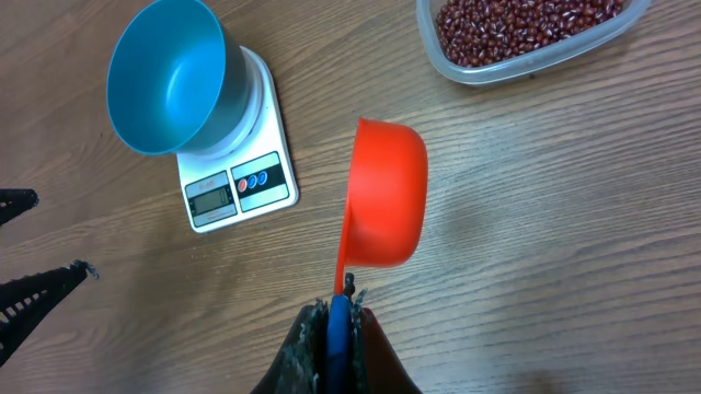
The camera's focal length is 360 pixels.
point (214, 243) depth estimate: 448 millimeters
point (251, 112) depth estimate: 396 millimeters
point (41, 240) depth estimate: 580 millimeters
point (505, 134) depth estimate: 332 millimeters
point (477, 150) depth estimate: 341 millimeters
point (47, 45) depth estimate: 621 millimeters
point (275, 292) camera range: 409 millimeters
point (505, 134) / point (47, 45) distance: 764 millimeters
